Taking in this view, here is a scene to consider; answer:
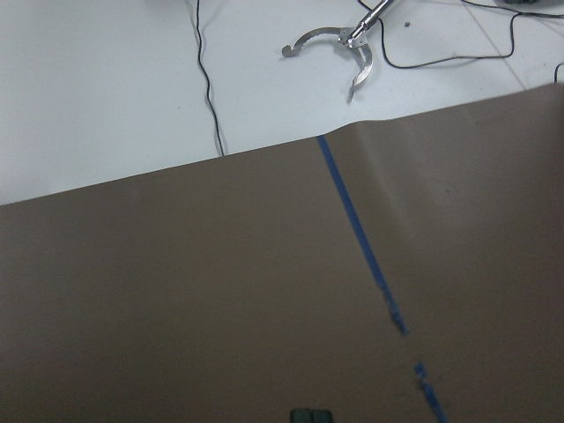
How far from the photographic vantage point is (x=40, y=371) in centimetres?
39.0

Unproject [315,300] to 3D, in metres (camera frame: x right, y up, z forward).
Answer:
(0.035, -0.090, 0.424)

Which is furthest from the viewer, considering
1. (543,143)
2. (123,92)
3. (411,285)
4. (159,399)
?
(123,92)

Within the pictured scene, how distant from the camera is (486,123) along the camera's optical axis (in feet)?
1.733

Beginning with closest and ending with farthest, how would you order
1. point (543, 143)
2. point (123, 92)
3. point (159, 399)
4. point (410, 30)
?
point (159, 399), point (543, 143), point (123, 92), point (410, 30)

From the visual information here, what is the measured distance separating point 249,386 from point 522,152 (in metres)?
0.426

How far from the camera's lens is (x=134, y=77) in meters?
0.677

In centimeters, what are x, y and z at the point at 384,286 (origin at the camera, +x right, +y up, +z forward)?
(10.8, -7.7, 43.2)

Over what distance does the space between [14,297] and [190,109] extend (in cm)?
36.7

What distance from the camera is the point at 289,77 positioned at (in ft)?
2.261

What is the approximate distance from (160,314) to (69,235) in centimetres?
14.0

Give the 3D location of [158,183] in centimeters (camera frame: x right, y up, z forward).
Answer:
(-14.5, 3.5, 47.9)

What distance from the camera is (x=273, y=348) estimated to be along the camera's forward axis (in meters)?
0.403

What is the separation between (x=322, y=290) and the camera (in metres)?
0.429

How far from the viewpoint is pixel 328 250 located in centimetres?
44.8

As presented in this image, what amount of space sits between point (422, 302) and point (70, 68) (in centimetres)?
65.2

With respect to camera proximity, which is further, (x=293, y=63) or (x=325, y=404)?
(x=293, y=63)

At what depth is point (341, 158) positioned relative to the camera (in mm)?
500

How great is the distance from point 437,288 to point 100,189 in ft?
1.284

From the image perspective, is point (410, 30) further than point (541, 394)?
Yes

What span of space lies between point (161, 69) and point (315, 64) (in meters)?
0.259

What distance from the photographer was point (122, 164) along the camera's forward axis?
603 millimetres

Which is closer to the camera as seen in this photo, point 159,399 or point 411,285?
point 159,399
